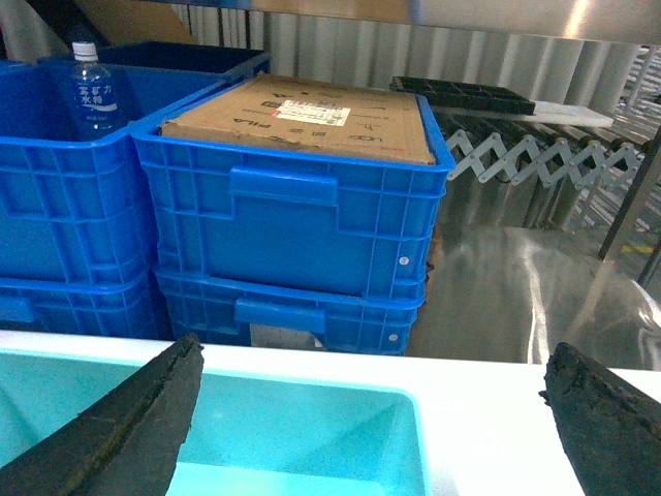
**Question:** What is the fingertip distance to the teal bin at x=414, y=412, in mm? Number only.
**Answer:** 190

